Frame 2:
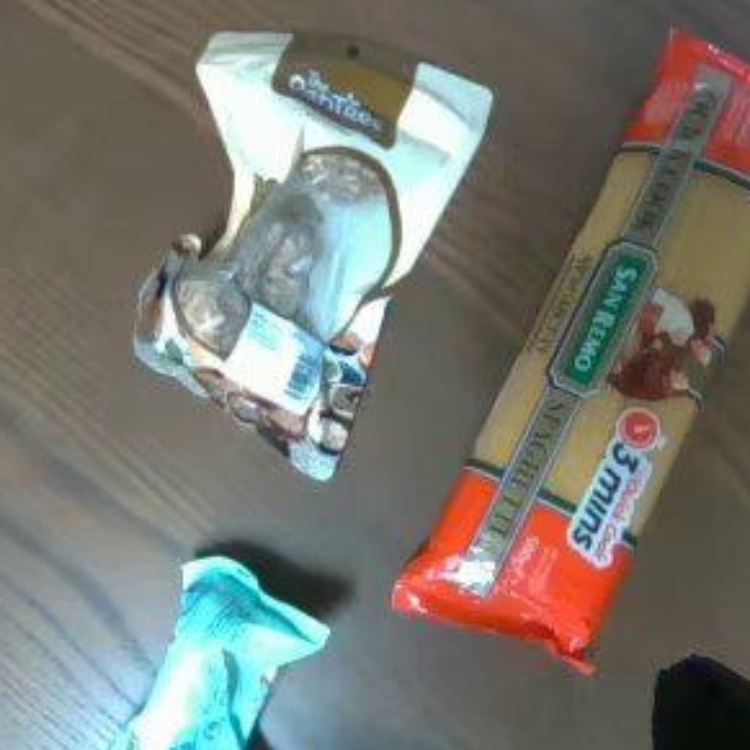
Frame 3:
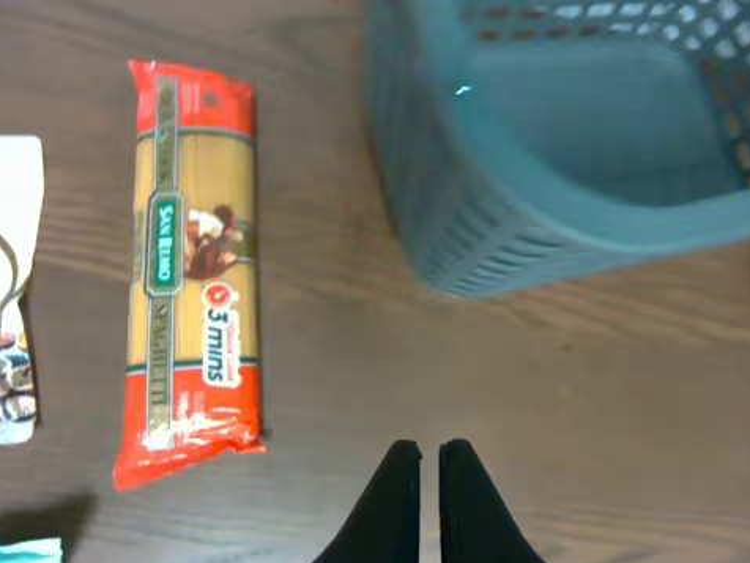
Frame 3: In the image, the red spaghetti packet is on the left.
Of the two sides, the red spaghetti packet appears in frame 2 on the right.
